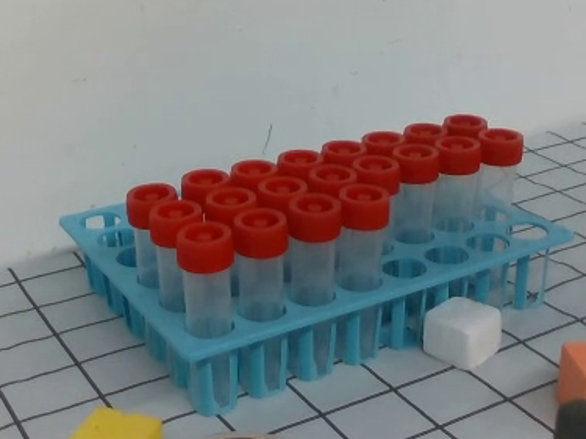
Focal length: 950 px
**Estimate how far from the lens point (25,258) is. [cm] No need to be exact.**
about 72 cm

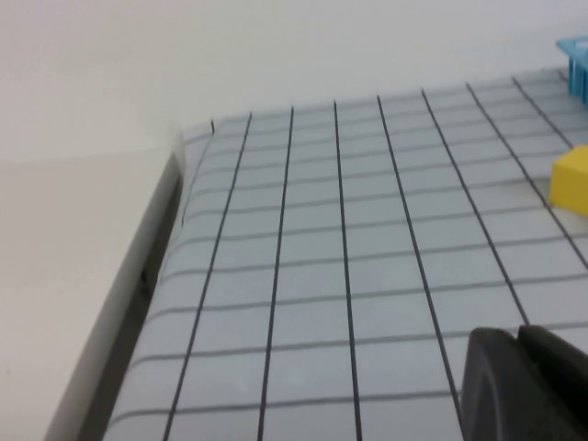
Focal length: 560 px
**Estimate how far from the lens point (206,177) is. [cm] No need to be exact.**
about 54 cm

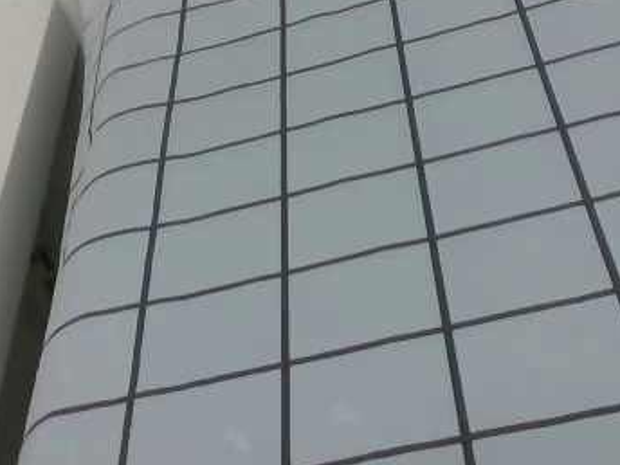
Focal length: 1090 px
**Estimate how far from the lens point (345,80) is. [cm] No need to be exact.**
about 44 cm

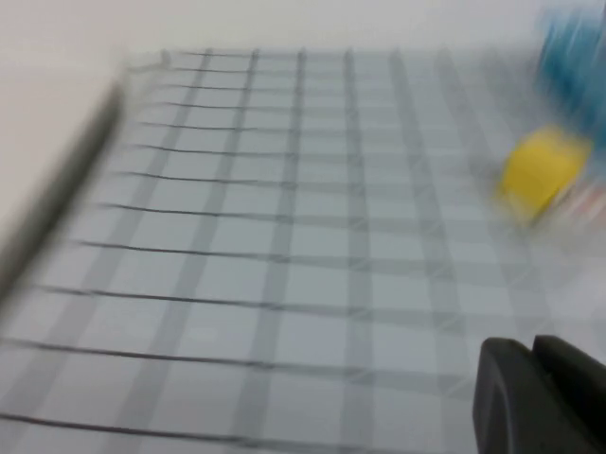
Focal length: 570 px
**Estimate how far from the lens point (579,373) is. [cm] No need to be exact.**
about 10 cm

